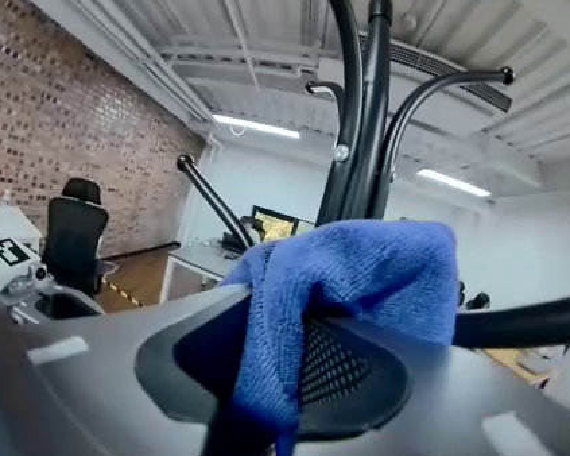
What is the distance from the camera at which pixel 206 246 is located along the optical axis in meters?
2.357

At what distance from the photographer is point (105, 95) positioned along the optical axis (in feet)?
4.576

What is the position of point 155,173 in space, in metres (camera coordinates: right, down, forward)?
(-1.986, -0.775, 2.698)

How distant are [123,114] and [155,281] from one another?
7.106ft

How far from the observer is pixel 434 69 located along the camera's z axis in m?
0.941

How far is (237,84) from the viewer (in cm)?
183.6

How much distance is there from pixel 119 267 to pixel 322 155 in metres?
3.462

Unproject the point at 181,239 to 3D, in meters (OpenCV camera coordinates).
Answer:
(-2.095, 0.283, 3.887)

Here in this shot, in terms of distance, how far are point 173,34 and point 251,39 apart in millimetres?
986

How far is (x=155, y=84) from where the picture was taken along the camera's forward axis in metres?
1.892

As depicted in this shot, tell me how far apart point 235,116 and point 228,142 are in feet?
1.738

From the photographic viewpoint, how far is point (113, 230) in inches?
89.55

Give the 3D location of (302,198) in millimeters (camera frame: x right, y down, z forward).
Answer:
(326, -529, 3713)

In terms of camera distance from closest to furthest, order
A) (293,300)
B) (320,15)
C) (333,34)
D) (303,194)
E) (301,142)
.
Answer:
(293,300)
(320,15)
(333,34)
(301,142)
(303,194)

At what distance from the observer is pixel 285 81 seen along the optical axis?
1.768 metres

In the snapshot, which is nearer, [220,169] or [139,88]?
[139,88]

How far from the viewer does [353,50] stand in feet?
0.337

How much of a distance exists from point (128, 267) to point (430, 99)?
13.010 feet

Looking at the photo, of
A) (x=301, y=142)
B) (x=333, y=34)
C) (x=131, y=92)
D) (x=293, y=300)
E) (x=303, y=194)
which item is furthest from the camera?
(x=303, y=194)

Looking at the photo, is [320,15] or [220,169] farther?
[220,169]

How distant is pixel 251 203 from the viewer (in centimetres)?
378.1

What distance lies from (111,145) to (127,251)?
1644 millimetres
